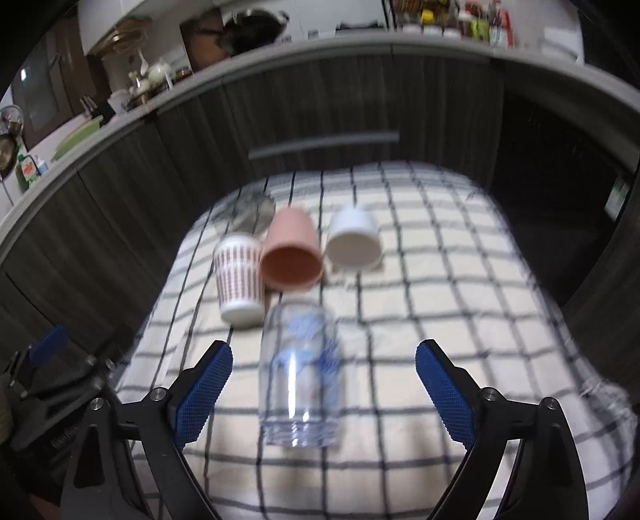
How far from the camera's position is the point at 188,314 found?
1.014 ft

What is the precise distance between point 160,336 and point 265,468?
232mm

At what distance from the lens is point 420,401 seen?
0.194 metres

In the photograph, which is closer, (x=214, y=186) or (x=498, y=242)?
(x=498, y=242)

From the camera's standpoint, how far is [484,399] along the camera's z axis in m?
0.063

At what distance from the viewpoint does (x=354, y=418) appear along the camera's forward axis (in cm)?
19.5

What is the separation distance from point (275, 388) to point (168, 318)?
24.5 centimetres

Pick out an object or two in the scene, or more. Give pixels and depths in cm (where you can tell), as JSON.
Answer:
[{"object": "white cup", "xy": [354, 242], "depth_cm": 27.8}, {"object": "pink cup", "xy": [291, 252]}, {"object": "cloth", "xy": [440, 300], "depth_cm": 26.0}]

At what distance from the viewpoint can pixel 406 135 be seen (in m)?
0.759

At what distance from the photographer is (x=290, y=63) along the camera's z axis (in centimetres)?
58.8

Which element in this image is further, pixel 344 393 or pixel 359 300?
pixel 359 300

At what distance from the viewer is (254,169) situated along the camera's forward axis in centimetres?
93.2

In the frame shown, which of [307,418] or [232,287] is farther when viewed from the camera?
[232,287]

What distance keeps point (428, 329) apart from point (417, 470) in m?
0.145

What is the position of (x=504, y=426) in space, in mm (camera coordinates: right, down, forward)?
(54, 46, 49)

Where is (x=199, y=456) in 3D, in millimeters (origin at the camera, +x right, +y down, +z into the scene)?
(-128, 186, 178)

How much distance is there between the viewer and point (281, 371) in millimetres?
170

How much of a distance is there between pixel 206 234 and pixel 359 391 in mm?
390
